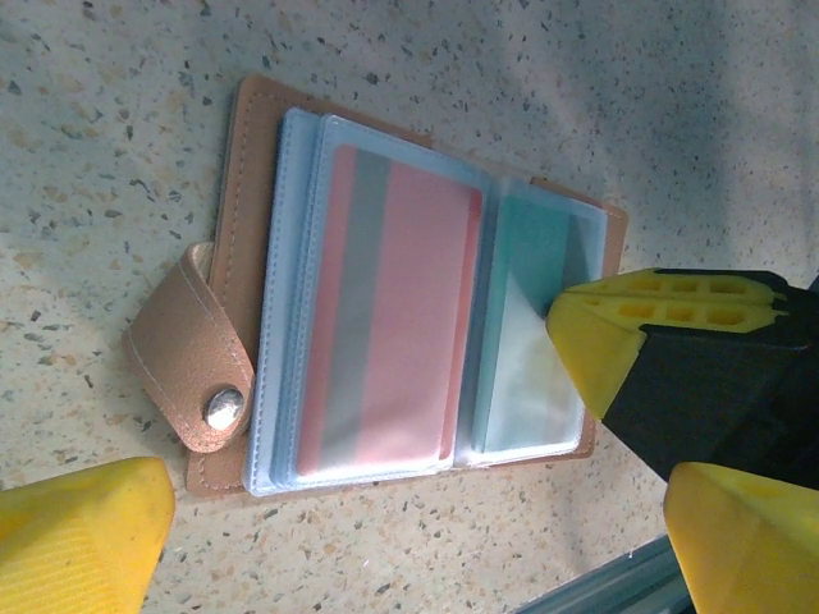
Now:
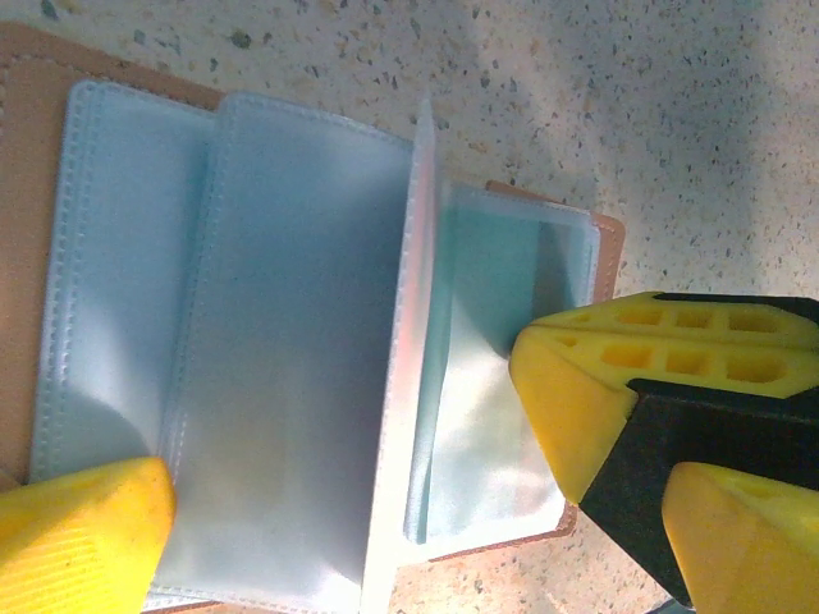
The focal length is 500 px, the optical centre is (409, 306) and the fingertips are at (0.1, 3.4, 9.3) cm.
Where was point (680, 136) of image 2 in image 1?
[667, 147]
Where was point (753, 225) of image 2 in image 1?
[727, 221]
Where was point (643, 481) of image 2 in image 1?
[648, 397]
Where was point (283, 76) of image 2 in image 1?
[397, 102]
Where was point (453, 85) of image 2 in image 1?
[504, 109]
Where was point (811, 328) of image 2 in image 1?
[766, 290]
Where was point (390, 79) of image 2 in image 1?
[463, 105]
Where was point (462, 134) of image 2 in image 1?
[510, 145]
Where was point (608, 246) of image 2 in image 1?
[615, 232]
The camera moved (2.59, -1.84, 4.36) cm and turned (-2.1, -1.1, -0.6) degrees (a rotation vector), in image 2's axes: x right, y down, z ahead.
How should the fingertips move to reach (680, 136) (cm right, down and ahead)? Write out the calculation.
Match in image 1: (667, 147)
Lens distortion: small
Corrected for the turn = (667, 147) rotated by (2.1, 1.1, 0.6) degrees = (684, 128)
Disparity in y = 128 - 136 = -8 px, too small to triangulate
Estimated depth: about 18.0 cm
Right of the camera: about 9.9 cm
Down from the camera: about -6.2 cm
Offset = (right, down, depth) - fingertips = (9.9, -6.2, 18.0) - (0.1, 3.4, 9.3) = (9.8, -9.6, 8.7) cm
Between the fingers? no
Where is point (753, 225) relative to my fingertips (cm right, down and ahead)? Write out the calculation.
Match in image 1: (727, 221)
Lens distortion: small
Corrected for the turn = (727, 221) rotated by (2.1, 1.1, 0.6) degrees = (744, 204)
Disparity in y = 204 - 225 = -21 px
Pixels from centre = 204 - 306 = -102 px
Depth = (focal length * move down - pixels from centre * move ahead) / disparity = (500 * (-1.84) - (-102) * 4.36) / (-21) = (-920 - (-444.72)) / (-21) = -475.28 / (-21) = 22.6 cm
Right of the camera: about 15.7 cm
Down from the camera: about -3.7 cm
Offset = (right, down, depth) - fingertips = (15.7, -3.7, 22.6) - (0.1, 3.4, 9.3) = (15.6, -7.1, 13.3) cm
Between the fingers? no
